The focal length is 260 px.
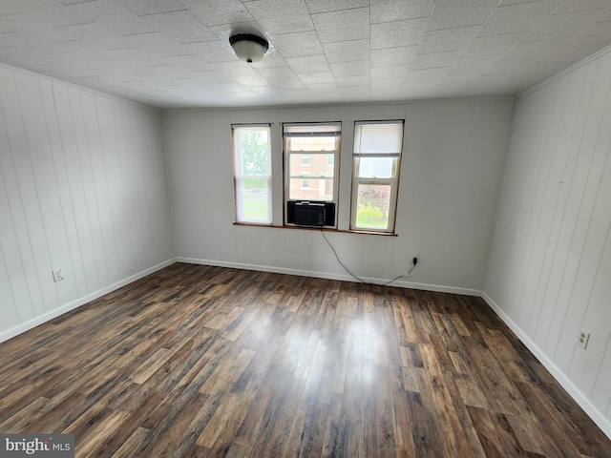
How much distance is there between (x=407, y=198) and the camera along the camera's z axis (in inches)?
129

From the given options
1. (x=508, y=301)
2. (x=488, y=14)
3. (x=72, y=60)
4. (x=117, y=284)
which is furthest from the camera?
(x=117, y=284)

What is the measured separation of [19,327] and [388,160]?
4229mm

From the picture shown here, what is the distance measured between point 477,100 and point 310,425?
3542 mm

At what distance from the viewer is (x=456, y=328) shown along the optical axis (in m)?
2.58

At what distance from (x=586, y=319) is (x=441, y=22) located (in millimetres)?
2142

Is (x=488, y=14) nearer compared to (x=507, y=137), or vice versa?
(x=488, y=14)

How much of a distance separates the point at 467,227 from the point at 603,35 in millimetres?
1992

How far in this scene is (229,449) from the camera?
1.40m

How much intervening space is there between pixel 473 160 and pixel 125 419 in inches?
155

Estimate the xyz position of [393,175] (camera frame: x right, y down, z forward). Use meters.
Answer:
(1.14, -0.70, 3.30)

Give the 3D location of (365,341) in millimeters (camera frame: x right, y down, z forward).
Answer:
(554, 1042, 2373)

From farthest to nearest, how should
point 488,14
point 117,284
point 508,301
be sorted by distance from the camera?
point 117,284 > point 508,301 > point 488,14

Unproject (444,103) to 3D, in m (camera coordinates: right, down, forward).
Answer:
(1.63, -1.47, 2.99)

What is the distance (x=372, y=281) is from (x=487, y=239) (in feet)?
4.90

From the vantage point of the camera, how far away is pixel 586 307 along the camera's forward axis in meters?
1.75

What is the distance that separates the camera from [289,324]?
261 cm

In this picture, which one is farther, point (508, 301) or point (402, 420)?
point (508, 301)

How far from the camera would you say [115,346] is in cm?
223

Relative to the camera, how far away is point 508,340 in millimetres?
2406

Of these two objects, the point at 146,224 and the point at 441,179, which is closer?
the point at 441,179

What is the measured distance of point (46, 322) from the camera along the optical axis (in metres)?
2.55

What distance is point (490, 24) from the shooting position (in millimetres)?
1469
